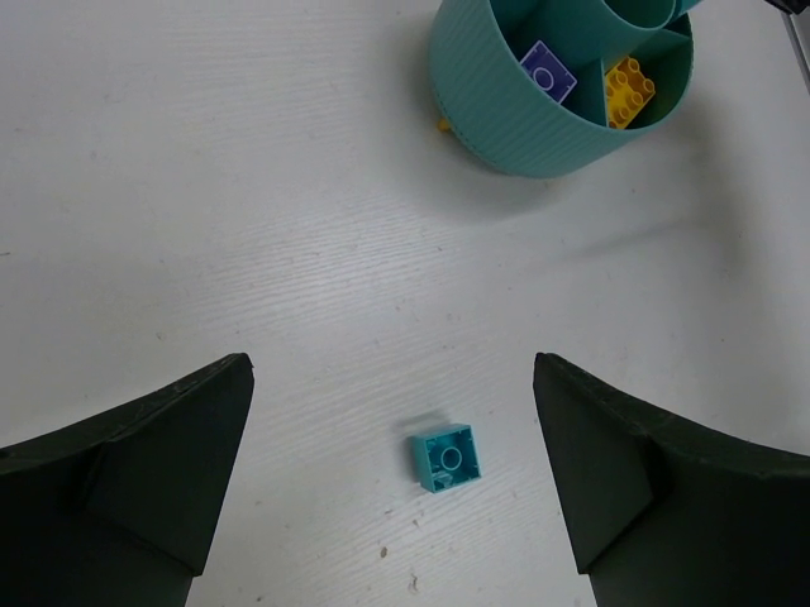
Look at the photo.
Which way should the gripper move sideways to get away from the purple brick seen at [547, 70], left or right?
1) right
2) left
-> 2
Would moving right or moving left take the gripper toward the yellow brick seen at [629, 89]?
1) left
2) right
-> 2
